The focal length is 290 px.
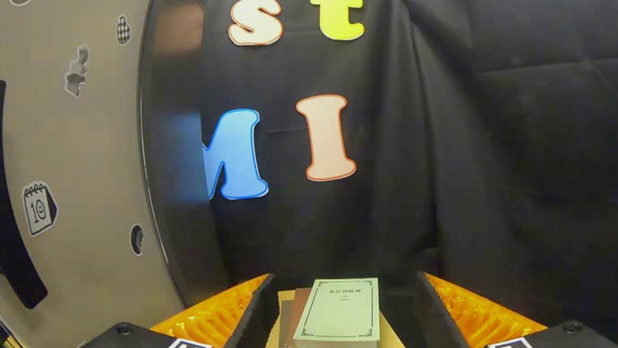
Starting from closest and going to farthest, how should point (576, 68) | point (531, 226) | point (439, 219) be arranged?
point (576, 68) → point (531, 226) → point (439, 219)

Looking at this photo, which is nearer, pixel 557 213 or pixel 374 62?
pixel 557 213

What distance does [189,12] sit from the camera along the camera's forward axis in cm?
45.8

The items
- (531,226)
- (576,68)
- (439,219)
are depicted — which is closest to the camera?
(576,68)

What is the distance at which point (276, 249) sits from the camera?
2.802ft

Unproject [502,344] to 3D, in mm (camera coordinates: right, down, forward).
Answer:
(56, 62, 58)

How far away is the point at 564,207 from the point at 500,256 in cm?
23.2

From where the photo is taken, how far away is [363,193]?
86.4cm

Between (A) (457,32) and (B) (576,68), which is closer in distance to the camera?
(B) (576,68)

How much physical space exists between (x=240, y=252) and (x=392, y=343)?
0.531 m

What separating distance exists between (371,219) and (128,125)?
2.457 ft

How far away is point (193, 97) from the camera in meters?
0.562

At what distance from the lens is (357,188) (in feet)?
2.822

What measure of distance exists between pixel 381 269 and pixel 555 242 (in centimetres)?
55.9

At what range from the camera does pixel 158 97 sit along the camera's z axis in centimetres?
35.9

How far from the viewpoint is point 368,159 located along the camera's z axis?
85.5 cm

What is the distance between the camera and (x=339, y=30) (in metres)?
0.809

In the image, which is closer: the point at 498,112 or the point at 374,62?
the point at 498,112

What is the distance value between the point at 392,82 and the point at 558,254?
73.1 cm

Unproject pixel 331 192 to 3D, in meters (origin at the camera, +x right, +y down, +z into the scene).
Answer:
(0.066, 0.063, 0.852)

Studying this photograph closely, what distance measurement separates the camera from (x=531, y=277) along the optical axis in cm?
50.7

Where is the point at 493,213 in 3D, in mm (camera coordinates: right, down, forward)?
(470, 124, 616)

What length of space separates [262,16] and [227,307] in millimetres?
913
